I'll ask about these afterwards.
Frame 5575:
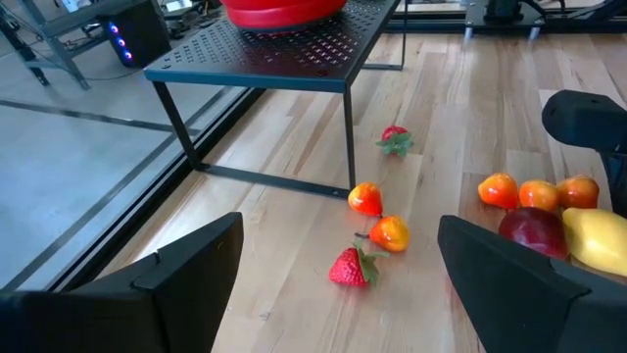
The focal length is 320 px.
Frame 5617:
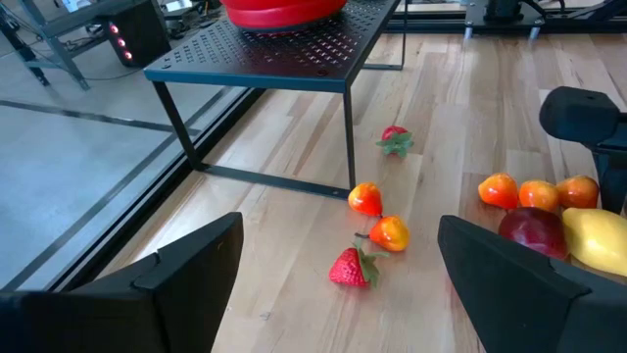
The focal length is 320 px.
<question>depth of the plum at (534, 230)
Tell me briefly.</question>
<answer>239 millimetres.</answer>
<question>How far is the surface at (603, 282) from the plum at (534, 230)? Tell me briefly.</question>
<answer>Close to 209 millimetres.</answer>
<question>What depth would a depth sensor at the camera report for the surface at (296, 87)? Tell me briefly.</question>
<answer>The surface at (296, 87) sits about 269 millimetres away.</answer>
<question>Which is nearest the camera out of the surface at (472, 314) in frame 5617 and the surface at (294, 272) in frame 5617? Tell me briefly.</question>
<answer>The surface at (472, 314) in frame 5617 is in front.</answer>
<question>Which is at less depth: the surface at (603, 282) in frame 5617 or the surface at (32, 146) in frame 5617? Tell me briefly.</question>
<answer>Looks like the surface at (603, 282) in frame 5617.</answer>
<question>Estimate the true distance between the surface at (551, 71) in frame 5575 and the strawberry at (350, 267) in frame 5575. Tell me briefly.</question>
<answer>Somewhere around 459 millimetres.</answer>
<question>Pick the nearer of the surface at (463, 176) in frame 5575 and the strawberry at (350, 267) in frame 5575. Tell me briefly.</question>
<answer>I'd say the strawberry at (350, 267) in frame 5575.</answer>
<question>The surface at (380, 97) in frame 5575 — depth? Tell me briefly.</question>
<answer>485 millimetres.</answer>
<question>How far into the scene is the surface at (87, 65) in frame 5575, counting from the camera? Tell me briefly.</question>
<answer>I'd estimate 3150 millimetres.</answer>
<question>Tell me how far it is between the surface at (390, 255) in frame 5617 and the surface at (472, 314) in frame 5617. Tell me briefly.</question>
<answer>Roughly 200 millimetres in a straight line.</answer>
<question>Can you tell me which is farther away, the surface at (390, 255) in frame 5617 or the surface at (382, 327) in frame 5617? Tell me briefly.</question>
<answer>Looks like the surface at (390, 255) in frame 5617.</answer>
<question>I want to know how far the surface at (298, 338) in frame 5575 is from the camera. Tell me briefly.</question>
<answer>Roughly 244 millimetres.</answer>
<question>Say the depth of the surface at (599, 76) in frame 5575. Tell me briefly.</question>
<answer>I'd estimate 446 millimetres.</answer>
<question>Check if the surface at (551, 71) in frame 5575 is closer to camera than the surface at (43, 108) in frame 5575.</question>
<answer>yes</answer>
